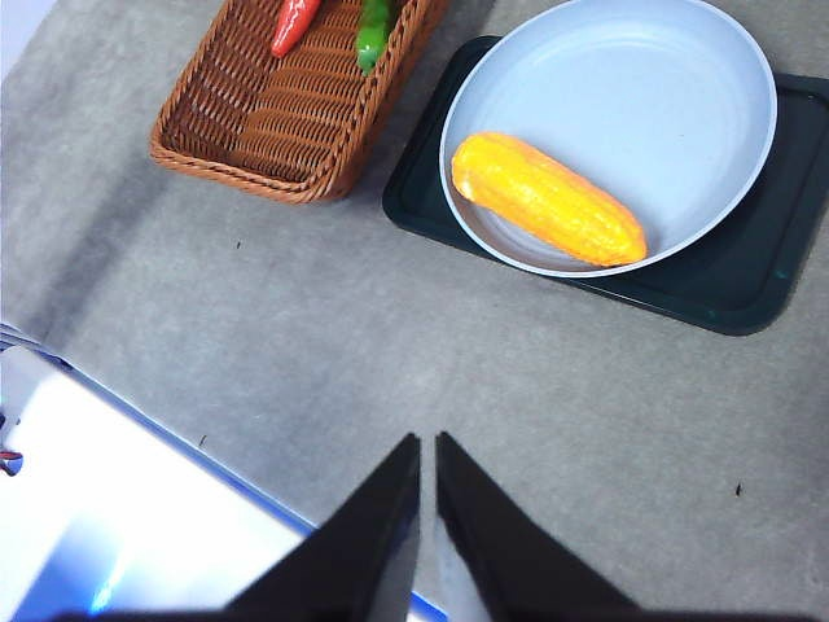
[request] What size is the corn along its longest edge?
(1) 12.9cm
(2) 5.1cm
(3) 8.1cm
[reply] (1)
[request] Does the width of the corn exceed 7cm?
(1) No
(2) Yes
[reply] (1)
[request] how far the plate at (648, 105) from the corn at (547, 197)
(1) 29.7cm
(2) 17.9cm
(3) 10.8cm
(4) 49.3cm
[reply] (3)
